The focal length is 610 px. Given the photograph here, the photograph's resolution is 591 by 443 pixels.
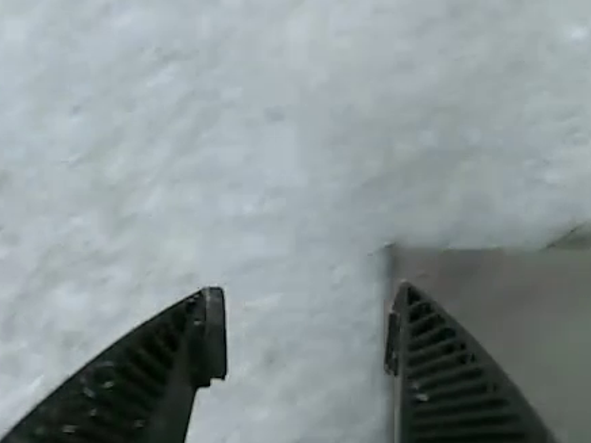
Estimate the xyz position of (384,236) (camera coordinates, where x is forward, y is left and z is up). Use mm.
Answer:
(268, -38, -6)

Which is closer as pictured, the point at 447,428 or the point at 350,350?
the point at 447,428

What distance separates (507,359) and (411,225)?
0.067 meters

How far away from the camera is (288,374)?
259mm

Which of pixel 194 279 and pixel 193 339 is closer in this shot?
pixel 193 339

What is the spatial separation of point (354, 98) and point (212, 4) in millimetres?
72

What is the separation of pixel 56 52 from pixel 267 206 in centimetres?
10.7

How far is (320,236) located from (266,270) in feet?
0.090

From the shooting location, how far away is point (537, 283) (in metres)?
0.269

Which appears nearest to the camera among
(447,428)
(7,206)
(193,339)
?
(447,428)

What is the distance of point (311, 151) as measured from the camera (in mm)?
263

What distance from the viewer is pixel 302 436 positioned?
10.19 inches

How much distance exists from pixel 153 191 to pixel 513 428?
186mm

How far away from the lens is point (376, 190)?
26.8 cm

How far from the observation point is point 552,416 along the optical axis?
0.264m

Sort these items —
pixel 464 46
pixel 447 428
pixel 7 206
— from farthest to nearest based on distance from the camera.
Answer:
pixel 464 46
pixel 7 206
pixel 447 428

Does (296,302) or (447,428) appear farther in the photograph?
(296,302)

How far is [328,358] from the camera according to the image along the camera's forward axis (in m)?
0.263

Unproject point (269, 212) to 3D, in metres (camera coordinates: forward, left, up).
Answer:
(0.259, 0.011, 0.004)

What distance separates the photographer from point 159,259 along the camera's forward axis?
0.249 metres

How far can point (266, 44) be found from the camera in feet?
0.848

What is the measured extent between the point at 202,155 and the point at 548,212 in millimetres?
154

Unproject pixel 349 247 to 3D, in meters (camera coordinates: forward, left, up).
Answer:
(0.266, -0.023, -0.011)
